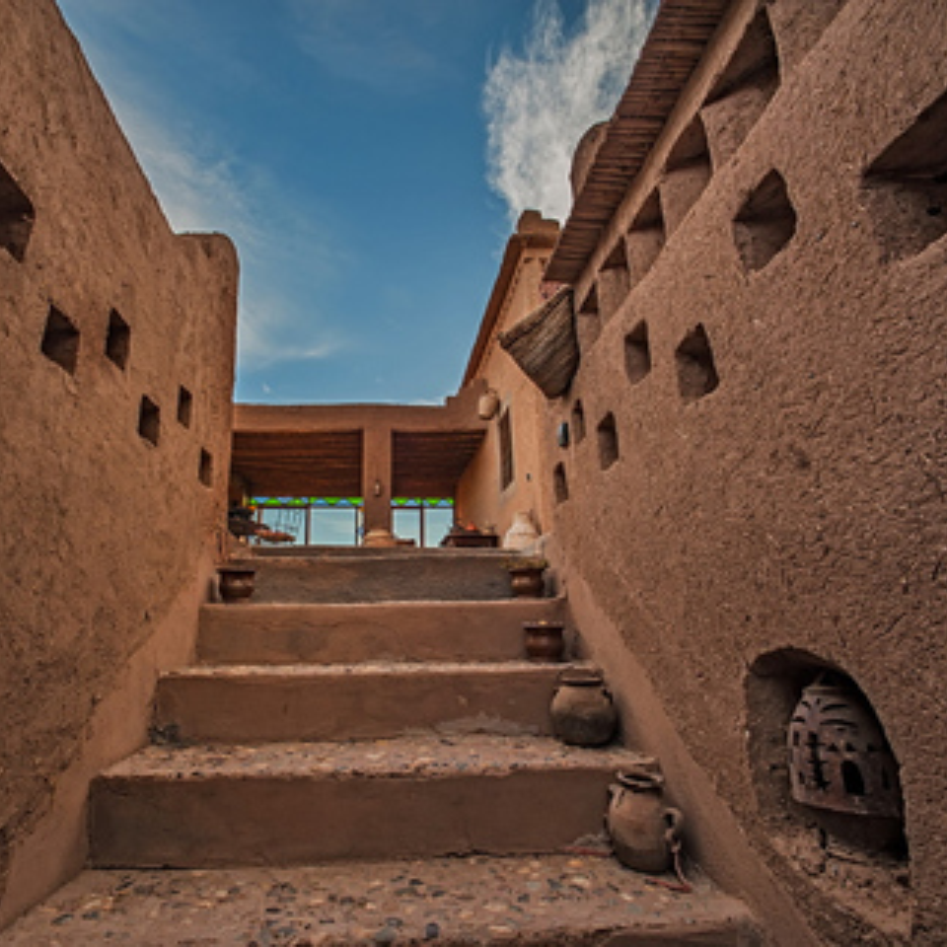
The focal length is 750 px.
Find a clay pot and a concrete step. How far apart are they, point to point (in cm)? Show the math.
Clay pot: at (643, 824), depth: about 177.8 cm
Concrete step: at (344, 800), depth: about 190.3 cm
Offset across the image: about 72.1 cm
Depth offset = 190.3 - 177.8 = 12.5 cm
Straight-line distance = sqrt(offset across the image^2 + depth offset^2) = sqrt(72.1^2 + 12.5^2) = 73.2 cm
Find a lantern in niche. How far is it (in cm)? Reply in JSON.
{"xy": [841, 753], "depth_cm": 135.9}
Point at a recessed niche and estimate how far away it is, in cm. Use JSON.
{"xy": [930, 176], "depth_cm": 127.7}
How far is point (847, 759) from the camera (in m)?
1.350
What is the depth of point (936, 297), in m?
1.141
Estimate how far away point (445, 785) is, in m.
1.910
